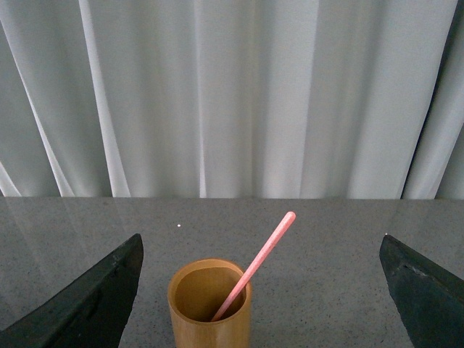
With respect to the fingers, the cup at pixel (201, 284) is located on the left.
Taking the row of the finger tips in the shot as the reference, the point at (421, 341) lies below it.
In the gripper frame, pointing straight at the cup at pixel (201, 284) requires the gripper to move down.
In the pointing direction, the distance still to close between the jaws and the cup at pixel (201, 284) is 139 mm.
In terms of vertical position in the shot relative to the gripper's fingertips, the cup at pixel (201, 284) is further down.
